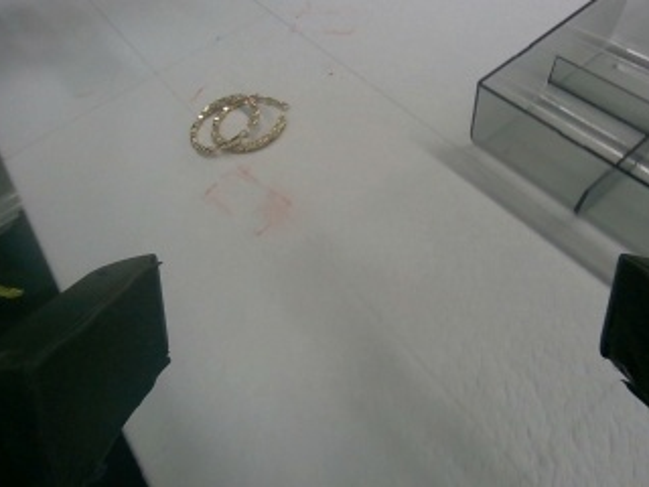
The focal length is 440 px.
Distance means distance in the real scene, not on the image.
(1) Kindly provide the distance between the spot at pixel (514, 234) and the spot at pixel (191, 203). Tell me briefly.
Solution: 16.1 centimeters
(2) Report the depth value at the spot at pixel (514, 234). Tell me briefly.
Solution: 19.5 centimeters from the camera.
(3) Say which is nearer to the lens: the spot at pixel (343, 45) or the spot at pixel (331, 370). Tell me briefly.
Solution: The spot at pixel (331, 370) is nearer.
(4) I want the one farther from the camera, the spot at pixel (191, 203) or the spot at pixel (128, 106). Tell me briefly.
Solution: The more distant is the spot at pixel (128, 106).
